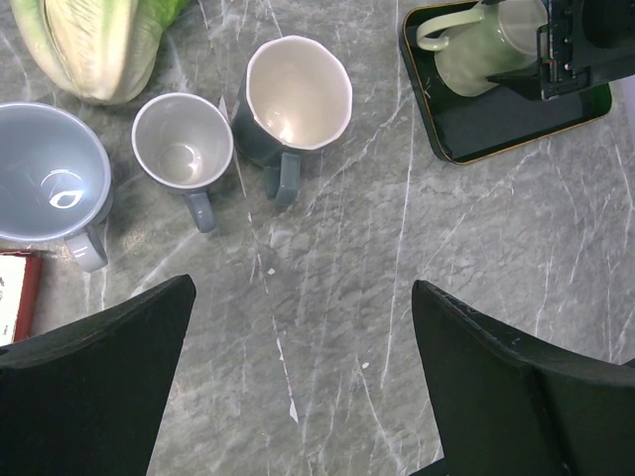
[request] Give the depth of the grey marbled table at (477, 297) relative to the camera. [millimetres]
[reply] 466 millimetres
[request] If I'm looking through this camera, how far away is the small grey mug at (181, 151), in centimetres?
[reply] 35.0 centimetres
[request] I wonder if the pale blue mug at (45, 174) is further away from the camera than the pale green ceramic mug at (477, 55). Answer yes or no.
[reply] no
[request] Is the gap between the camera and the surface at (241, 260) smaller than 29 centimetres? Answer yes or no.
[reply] no
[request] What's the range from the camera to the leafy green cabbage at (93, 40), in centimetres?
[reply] 27.1 centimetres
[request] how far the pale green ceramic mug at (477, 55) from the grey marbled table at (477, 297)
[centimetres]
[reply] 27.4 centimetres
